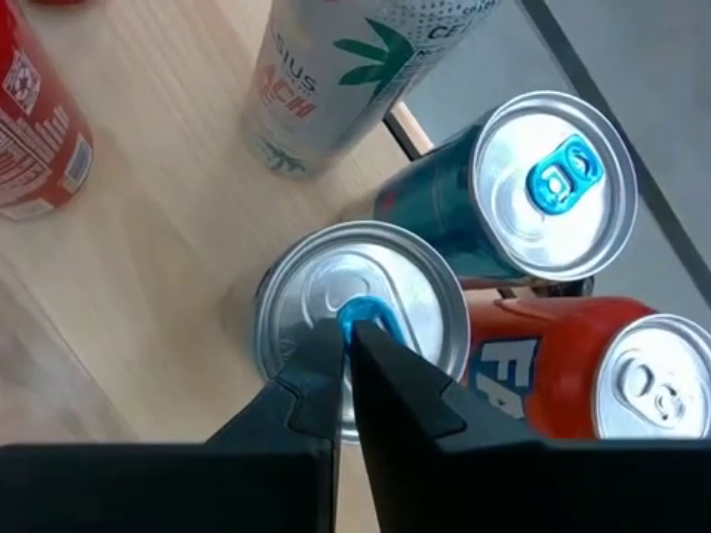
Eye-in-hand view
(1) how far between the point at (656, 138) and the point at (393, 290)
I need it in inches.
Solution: 67.8in
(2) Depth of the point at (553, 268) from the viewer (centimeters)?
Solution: 13.1cm
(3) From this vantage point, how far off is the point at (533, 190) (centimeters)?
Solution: 13.1cm
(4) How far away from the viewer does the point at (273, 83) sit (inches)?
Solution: 6.7in
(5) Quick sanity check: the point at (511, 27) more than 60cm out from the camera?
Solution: yes
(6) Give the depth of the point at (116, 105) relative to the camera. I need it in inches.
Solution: 8.8in
